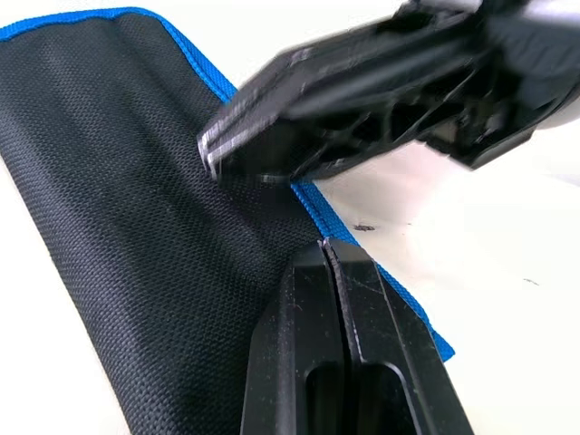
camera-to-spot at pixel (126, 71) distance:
4.8 in
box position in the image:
box not found
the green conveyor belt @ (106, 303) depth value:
not in frame
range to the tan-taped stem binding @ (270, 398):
not found
